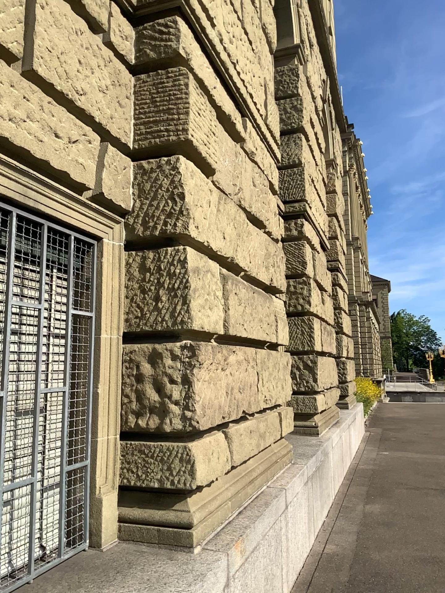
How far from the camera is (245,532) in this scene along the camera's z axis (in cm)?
272

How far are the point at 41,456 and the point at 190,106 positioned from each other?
1976 mm

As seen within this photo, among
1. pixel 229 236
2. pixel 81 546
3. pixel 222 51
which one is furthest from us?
pixel 222 51

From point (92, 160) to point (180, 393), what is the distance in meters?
1.23

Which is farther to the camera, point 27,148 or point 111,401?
point 111,401

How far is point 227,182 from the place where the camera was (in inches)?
135

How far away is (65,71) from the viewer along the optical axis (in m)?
2.22

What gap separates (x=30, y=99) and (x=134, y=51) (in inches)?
39.8

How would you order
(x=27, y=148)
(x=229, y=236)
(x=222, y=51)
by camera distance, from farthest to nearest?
(x=222, y=51) → (x=229, y=236) → (x=27, y=148)

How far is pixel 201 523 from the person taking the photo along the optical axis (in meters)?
2.52

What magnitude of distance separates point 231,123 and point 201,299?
5.20 ft

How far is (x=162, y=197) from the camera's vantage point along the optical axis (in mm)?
2645

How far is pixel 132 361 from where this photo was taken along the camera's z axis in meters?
2.54

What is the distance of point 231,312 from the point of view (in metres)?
3.15

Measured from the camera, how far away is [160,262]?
2605 millimetres

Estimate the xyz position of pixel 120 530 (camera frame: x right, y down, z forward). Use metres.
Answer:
(-0.50, 1.18, 2.43)

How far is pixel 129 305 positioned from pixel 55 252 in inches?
18.8

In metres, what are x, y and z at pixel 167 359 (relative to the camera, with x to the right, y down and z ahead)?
(-0.28, 0.35, 2.52)

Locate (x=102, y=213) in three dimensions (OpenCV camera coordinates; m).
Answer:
(-0.61, -0.40, 2.54)

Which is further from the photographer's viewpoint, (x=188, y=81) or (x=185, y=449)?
(x=188, y=81)

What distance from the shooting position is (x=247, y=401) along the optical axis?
3.30m

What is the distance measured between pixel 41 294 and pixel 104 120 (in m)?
0.95

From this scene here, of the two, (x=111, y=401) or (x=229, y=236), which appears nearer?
(x=111, y=401)
